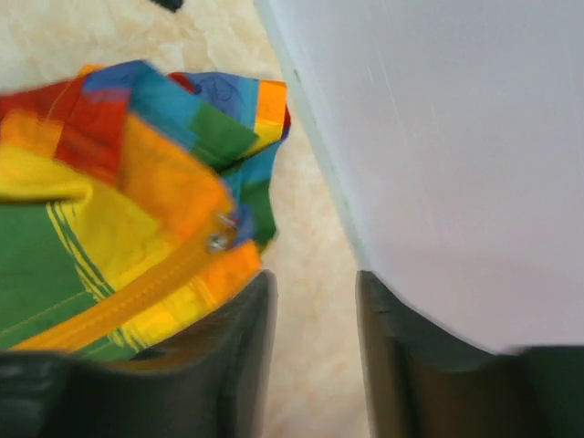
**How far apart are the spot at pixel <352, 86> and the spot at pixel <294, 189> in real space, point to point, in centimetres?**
roughly 11.8 centimeters

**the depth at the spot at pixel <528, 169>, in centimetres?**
roughly 29.8 centimeters

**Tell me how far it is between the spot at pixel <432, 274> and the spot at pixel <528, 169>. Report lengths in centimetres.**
roughly 18.0 centimeters

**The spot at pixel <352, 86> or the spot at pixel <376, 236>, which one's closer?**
the spot at pixel <352, 86>

